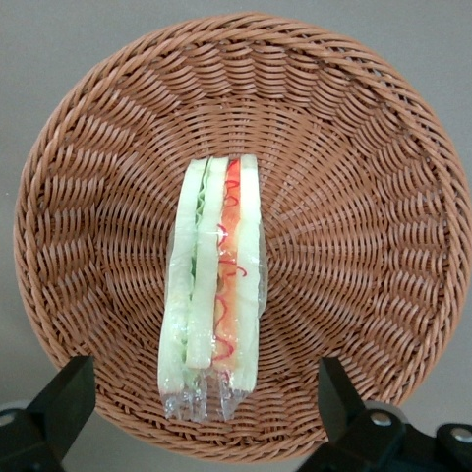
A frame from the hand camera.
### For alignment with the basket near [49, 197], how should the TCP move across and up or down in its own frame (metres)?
left 0.111 metres, up 0.066 metres

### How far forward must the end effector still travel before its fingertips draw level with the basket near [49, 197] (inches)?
3.9 inches

